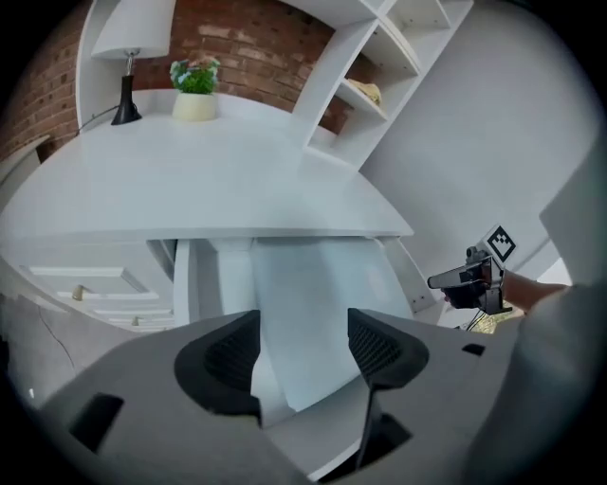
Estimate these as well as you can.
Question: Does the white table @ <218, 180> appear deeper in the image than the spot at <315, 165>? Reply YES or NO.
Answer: NO

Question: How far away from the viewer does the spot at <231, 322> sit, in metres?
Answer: It's roughly 0.067 metres from the lens.

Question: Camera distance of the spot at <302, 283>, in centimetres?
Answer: It's 19.9 centimetres away.

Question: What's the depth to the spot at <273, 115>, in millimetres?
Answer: The camera is 464 millimetres from the spot at <273, 115>.

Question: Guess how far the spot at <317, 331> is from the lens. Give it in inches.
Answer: I'd say 6.6 inches.

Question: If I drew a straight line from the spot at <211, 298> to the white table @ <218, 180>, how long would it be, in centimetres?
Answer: About 17.1 centimetres, straight-line.

